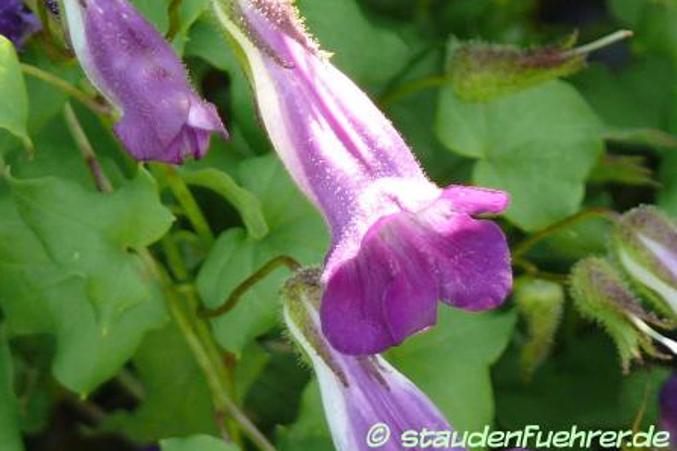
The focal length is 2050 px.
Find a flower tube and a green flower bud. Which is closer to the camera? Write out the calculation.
Flower tube: at (361, 179), depth ≈ 21.2 cm
Green flower bud: at (514, 65), depth ≈ 26.1 cm
Compare the depths: 21.2 < 26.1
Closer to the camera: flower tube
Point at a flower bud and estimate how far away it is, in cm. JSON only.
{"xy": [118, 41], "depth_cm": 22.0}
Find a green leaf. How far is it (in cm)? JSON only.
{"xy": [71, 268], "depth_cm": 23.7}
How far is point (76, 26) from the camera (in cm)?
22.3
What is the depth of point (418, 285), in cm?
21.3
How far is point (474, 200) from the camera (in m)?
0.21
